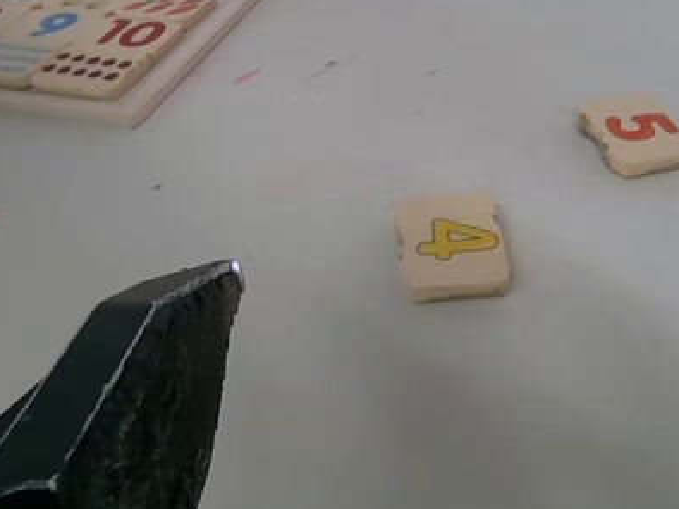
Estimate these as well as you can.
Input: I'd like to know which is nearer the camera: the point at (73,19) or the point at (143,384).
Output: point at (143,384)
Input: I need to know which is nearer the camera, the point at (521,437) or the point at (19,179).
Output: point at (521,437)
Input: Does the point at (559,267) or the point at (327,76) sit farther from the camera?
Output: point at (327,76)
